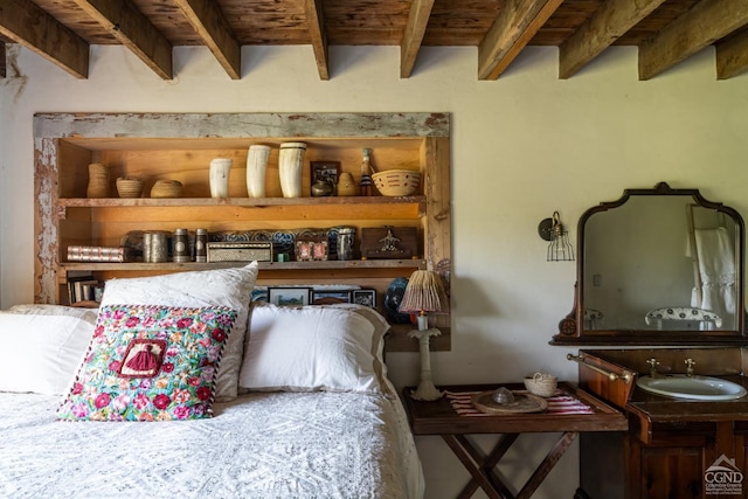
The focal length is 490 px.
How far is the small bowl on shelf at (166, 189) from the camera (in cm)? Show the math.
Edge pixels: (150, 189), (183, 189)
True size ≈ 15.8 cm
Apparent size = 183 - 150 = 33 px
Distance from the camera = focal length · true size / apparent size = 490 · 15.8 / 33 = 234.6 cm
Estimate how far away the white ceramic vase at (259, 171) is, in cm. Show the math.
Edge pixels: (259, 144), (253, 198)
True size ≈ 26.5 cm
Apparent size = √((259 - 253)² + (198 - 144)²) = 54 px
Distance from the camera = focal length · true size / apparent size = 490 · 26.5 / 54 = 240.5 cm
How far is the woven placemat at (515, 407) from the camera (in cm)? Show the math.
Edge pixels: (471, 402), (547, 402)
True size ≈ 32.1 cm
Apparent size = 547 - 471 = 76 px
Distance from the camera = focal length · true size / apparent size = 490 · 32.1 / 76 = 207.0 cm
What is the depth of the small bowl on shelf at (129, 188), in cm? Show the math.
Edge pixels: (115, 187), (142, 187)
True size ≈ 13.3 cm
Apparent size = 142 - 115 = 27 px
Distance from the camera = focal length · true size / apparent size = 490 · 13.3 / 27 = 241.4 cm
